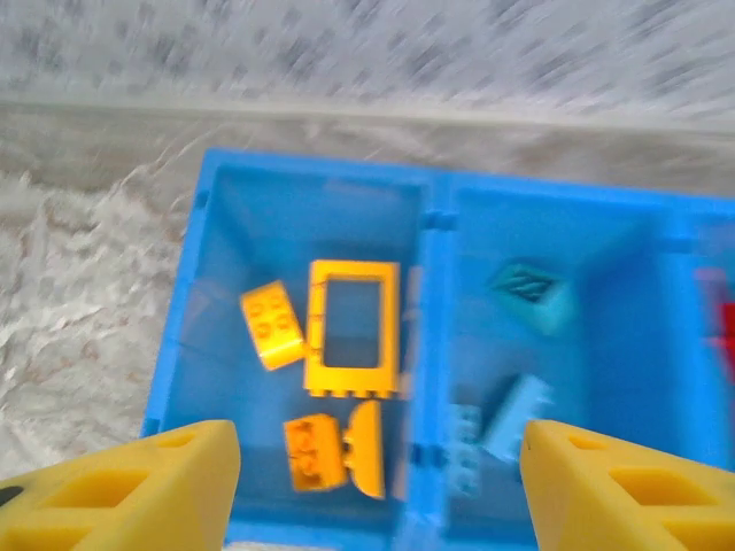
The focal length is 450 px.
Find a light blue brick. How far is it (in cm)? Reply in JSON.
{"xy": [515, 419], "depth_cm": 31.7}
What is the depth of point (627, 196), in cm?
28.6
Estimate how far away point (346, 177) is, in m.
0.28
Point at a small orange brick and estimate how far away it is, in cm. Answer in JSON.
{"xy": [272, 326], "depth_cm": 32.4}
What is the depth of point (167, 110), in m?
0.43
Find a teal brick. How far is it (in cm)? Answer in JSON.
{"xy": [530, 287], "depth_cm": 35.6}
